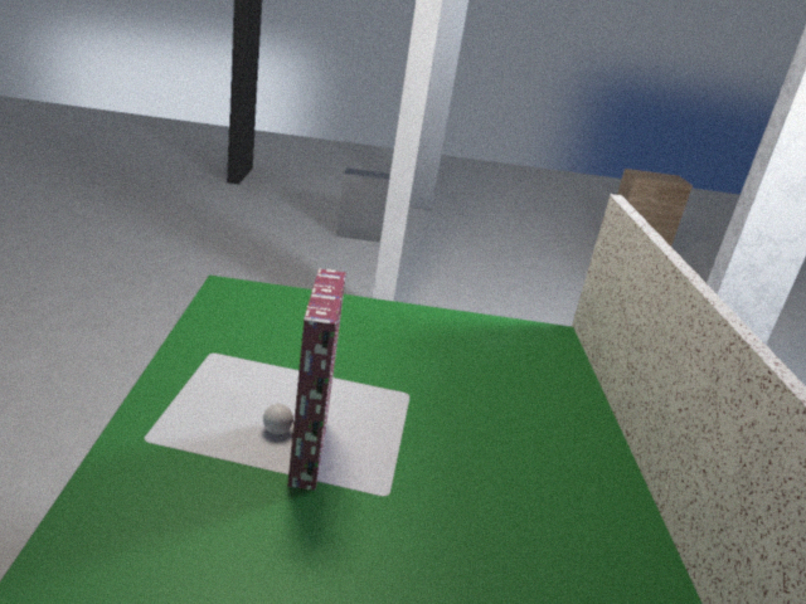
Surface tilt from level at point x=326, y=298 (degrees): 0
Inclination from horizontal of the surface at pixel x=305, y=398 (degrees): 90
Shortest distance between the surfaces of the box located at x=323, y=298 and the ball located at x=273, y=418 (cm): 1.0
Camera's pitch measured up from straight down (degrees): 65
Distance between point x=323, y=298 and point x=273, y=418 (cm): 21.4
